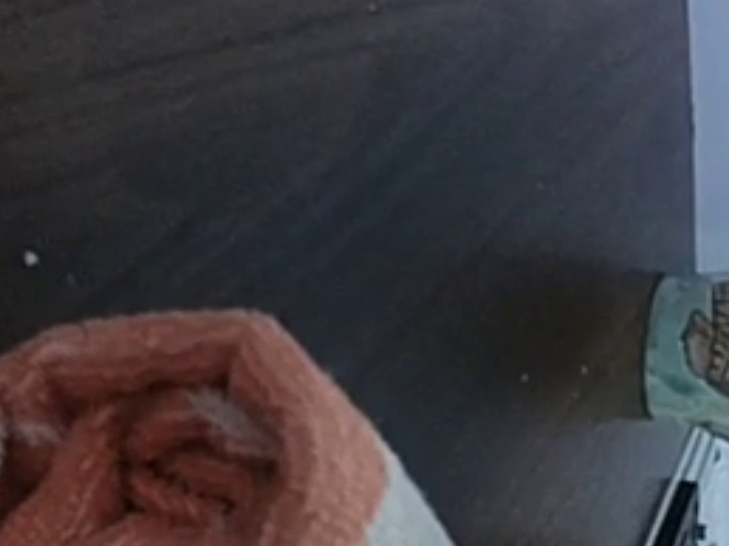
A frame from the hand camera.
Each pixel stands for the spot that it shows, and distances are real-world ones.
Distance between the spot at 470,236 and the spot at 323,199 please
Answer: 0.073 meters.
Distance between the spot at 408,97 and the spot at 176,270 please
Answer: 0.084 meters.
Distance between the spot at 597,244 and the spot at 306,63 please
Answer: 0.200 meters.
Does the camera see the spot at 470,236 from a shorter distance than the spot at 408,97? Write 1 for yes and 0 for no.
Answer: 0
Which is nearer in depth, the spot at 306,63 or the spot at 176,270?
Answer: The spot at 176,270.
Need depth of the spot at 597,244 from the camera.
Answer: 0.351 meters.
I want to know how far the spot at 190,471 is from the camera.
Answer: 0.107 meters.
